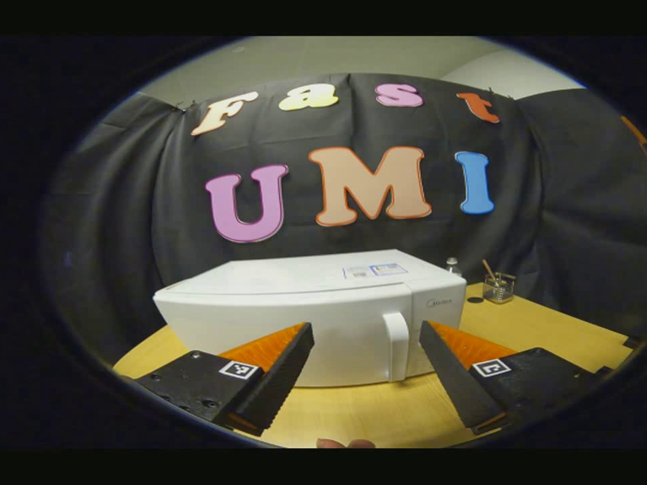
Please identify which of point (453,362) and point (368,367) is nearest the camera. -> Point (453,362)
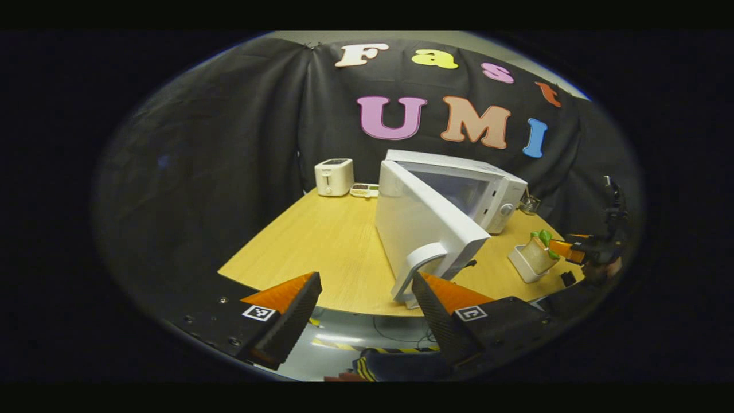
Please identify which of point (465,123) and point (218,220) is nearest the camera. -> Point (218,220)
